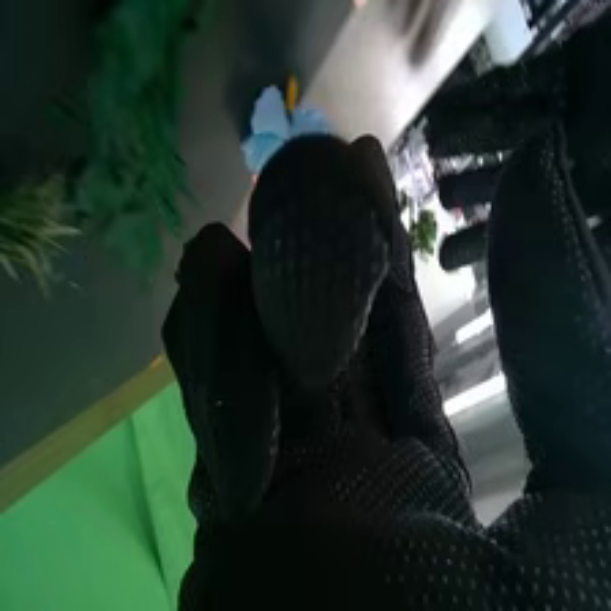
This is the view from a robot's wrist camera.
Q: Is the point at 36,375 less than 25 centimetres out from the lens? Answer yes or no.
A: Yes.
